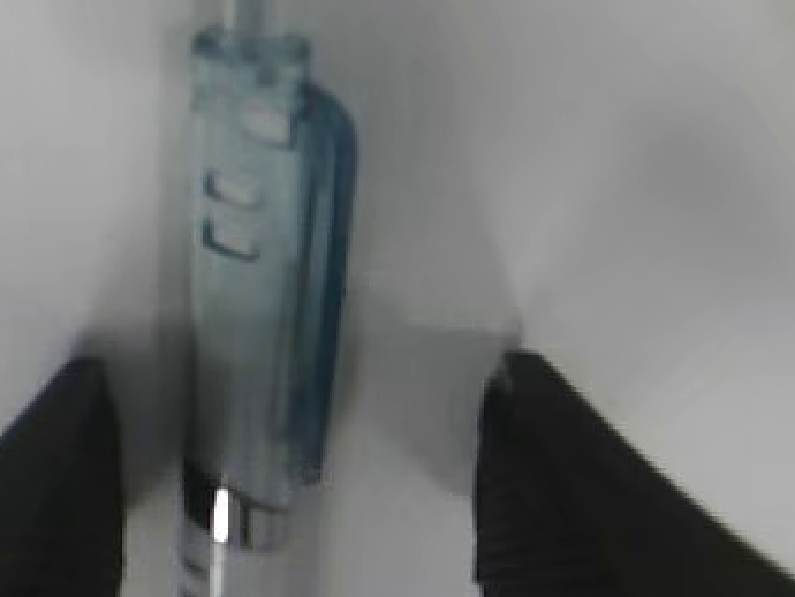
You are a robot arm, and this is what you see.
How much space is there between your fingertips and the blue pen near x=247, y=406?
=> Roughly 1.2cm
